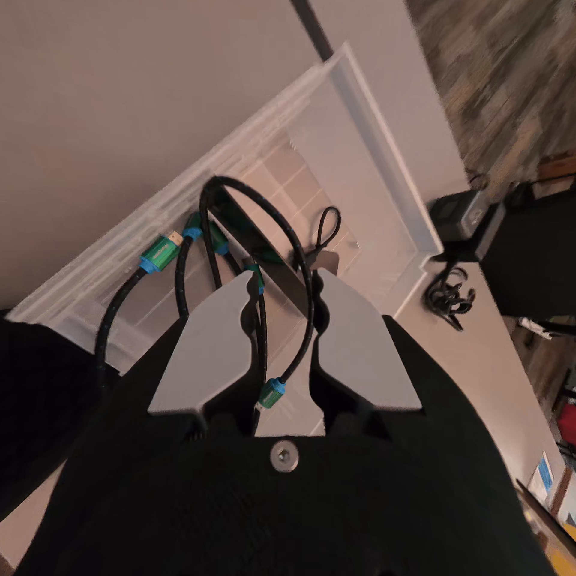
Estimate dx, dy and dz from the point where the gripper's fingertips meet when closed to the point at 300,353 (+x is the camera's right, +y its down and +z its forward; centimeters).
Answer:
(1.2, 6.7, 7.3)

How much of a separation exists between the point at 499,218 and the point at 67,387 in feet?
1.90

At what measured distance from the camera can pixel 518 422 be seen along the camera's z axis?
0.73 meters

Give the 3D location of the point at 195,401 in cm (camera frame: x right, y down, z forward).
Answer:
(-2.5, 3.0, 6.4)

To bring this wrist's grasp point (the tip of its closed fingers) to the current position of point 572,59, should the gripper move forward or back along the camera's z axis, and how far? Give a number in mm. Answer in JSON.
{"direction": "forward", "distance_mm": 2055}

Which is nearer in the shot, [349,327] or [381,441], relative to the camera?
[381,441]

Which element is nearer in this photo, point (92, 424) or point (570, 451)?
point (92, 424)

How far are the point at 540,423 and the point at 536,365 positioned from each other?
2.42 m

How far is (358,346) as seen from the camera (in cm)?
8.1

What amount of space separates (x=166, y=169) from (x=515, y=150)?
271.4 centimetres

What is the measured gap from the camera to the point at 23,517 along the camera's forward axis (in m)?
0.20

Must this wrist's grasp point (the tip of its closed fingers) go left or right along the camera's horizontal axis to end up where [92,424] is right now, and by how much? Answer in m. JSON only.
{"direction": "left", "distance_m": 0.048}

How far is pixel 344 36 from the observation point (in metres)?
0.30

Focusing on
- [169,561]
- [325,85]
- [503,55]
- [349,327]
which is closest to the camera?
[169,561]

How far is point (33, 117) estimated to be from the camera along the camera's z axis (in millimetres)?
184

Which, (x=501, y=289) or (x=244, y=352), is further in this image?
(x=501, y=289)

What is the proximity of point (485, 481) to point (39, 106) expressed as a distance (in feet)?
1.05

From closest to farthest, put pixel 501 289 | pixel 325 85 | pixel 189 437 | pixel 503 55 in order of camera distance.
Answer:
1. pixel 189 437
2. pixel 325 85
3. pixel 501 289
4. pixel 503 55

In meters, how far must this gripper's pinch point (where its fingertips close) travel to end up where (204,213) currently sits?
0.10

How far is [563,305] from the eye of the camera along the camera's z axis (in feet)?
2.28

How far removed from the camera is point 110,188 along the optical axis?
0.690 ft

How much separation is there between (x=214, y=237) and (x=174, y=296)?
7.2 cm

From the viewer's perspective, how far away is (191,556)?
0.04m

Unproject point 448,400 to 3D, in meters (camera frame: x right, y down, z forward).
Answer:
(0.043, 0.030, 0.064)

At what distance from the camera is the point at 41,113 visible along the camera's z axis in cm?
18.6

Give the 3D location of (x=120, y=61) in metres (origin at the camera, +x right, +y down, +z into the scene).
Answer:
(-0.141, -0.191, 0.204)

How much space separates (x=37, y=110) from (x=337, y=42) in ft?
1.05
